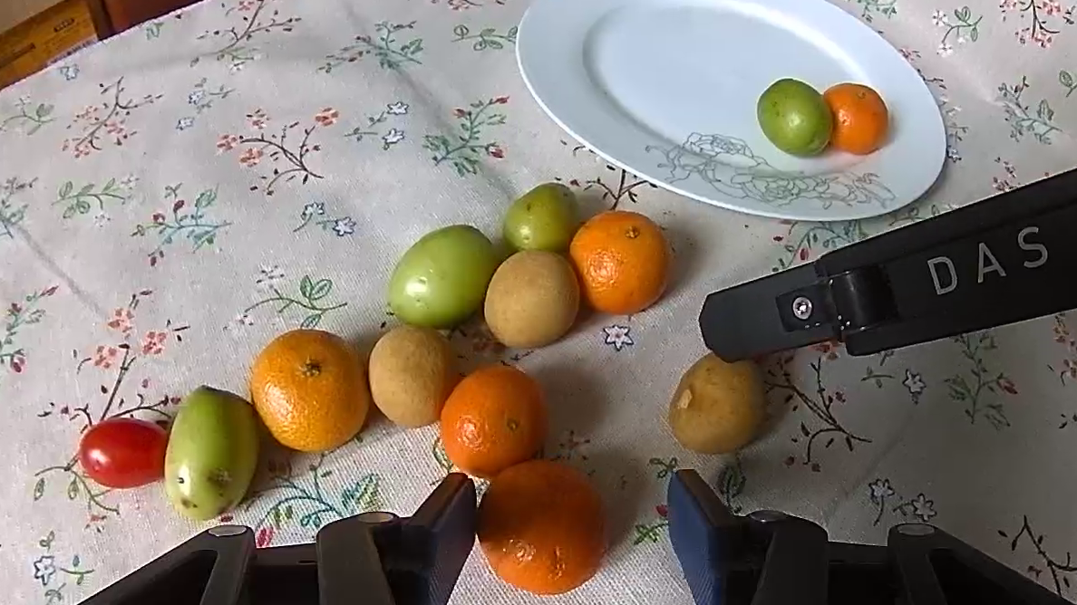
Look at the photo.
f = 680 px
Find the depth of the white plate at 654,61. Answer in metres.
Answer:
About 0.299 m
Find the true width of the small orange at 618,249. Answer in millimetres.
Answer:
About 29 mm
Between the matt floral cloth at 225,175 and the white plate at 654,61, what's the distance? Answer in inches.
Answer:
About 7.7 in
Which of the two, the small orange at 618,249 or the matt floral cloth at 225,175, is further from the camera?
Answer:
The matt floral cloth
